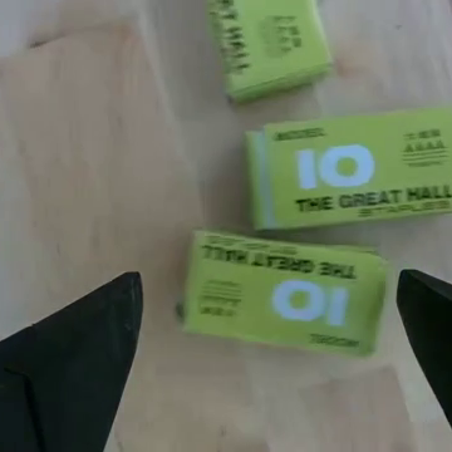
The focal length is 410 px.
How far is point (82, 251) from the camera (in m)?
0.124
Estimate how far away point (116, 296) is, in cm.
9.0
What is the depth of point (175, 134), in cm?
12.0
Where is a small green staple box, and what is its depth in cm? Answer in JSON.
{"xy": [343, 170], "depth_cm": 10.5}
